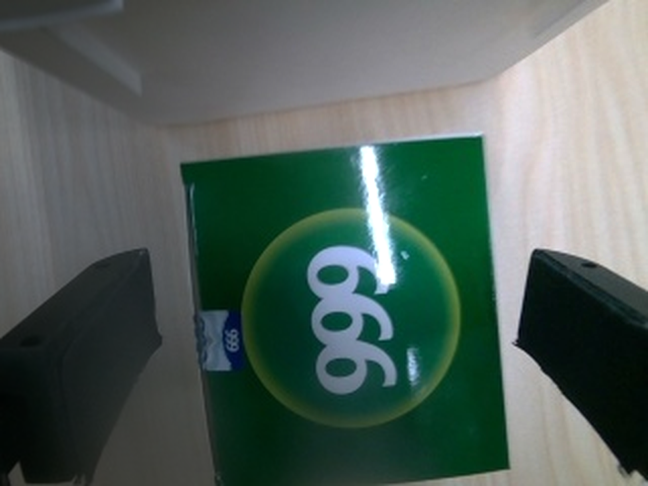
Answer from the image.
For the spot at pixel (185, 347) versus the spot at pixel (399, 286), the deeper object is the spot at pixel (185, 347).
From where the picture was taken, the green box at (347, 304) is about 10.7 cm away.
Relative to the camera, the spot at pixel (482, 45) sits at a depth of 13.1 cm.
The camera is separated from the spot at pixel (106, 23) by 7.8 cm.
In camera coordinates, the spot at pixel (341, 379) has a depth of 10.8 cm.
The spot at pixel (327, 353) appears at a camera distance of 10.8 cm.
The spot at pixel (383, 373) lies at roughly 10.9 cm from the camera.
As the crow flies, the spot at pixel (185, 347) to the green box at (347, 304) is 10.3 cm.
